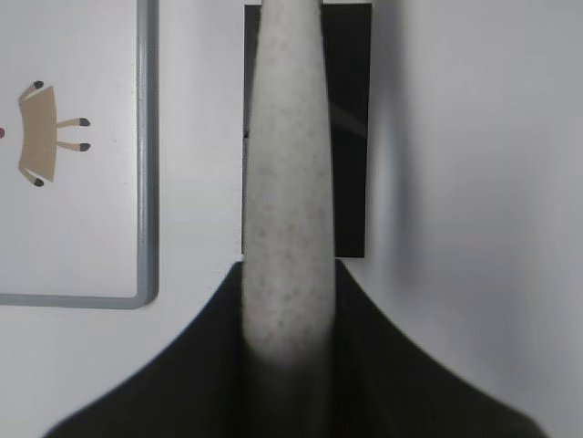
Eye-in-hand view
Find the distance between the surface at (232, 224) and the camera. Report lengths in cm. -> 29.6
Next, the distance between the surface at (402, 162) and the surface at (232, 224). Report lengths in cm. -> 11.7
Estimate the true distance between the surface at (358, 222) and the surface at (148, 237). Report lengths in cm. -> 13.9
